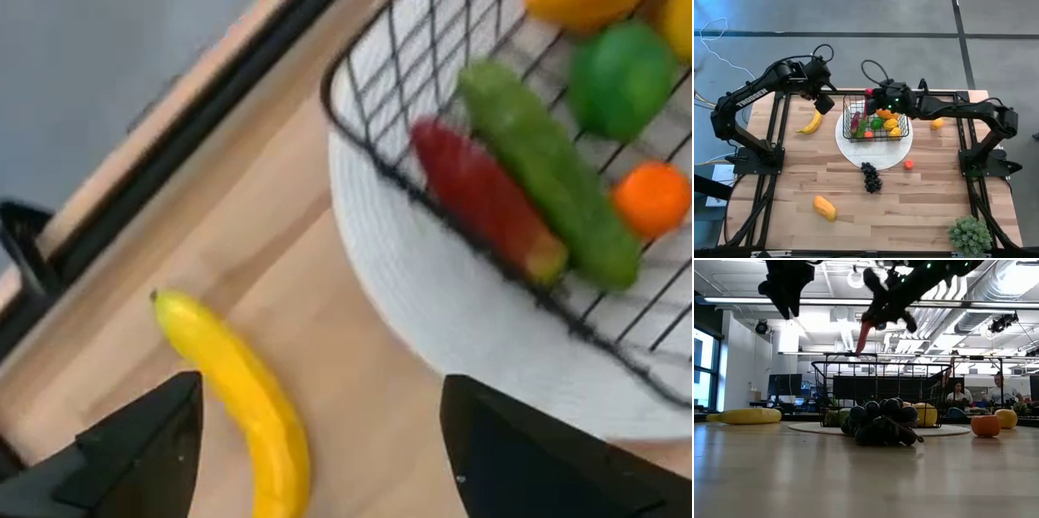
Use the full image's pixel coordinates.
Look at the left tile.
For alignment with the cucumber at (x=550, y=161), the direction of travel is right.
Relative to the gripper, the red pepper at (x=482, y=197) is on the right.
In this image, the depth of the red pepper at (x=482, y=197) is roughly 33cm.
